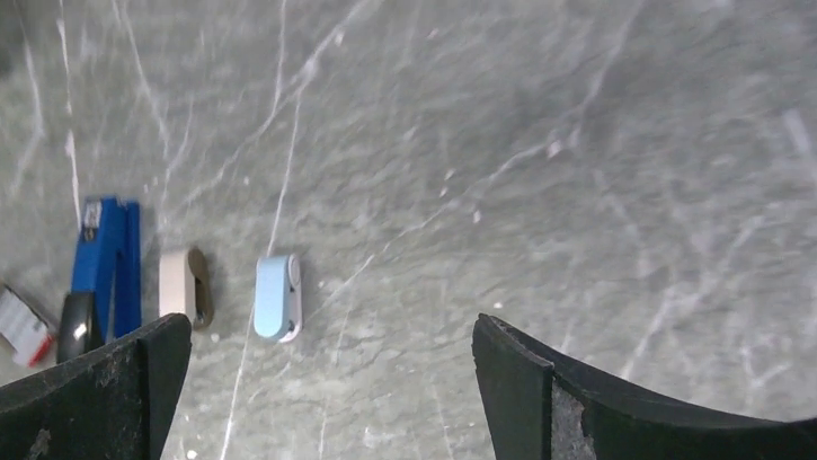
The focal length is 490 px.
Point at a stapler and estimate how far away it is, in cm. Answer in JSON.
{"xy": [106, 270], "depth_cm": 38.3}
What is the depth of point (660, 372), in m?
0.333
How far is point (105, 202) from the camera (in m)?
0.393
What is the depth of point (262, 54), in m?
0.419
